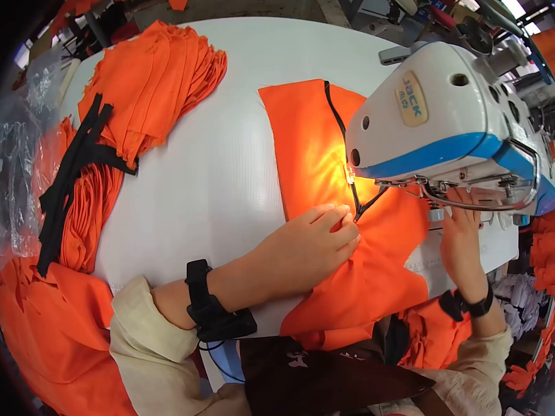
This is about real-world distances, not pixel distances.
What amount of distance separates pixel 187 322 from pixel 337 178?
0.247 m

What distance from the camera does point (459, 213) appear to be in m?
0.207

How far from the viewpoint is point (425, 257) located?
28.8cm

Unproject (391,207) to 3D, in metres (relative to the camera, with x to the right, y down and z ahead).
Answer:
(0.162, -0.001, 0.275)

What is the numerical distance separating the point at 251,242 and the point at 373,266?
0.520 ft

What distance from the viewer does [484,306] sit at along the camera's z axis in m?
0.172

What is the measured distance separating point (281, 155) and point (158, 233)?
0.602 feet

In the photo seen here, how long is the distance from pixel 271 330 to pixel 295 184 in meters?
0.189

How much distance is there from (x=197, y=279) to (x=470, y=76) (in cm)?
26.8

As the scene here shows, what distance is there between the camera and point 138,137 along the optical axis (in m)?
0.213

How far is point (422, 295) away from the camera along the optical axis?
0.880ft

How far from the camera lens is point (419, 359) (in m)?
0.438

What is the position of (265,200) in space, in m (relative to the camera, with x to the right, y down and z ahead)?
(-0.015, -0.009, 0.266)

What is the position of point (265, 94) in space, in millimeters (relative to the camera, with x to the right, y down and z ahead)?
(-21, -161, 274)

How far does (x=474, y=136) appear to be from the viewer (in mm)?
71

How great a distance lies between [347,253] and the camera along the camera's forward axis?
0.766 feet

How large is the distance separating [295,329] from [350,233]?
5.89 inches

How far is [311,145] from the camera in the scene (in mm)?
259
